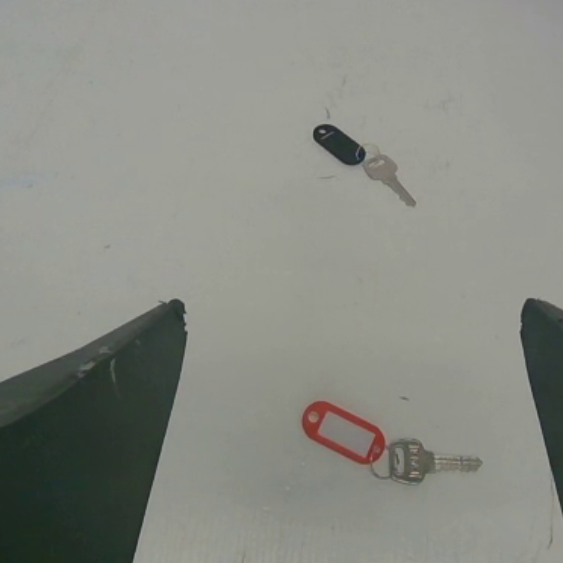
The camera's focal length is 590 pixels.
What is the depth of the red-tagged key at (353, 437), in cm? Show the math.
Real span ≈ 4.8 cm
Opposite edges: (304, 411), (382, 452)
Span in the image = √((382 − 304)² + (452 − 411)²) = 88 px
Depth = focal length × real span / span in the image = 590 × 4.8 / 88 = 32.2 cm
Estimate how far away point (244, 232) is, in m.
0.399
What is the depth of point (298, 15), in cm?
54.4
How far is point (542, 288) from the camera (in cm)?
40.4
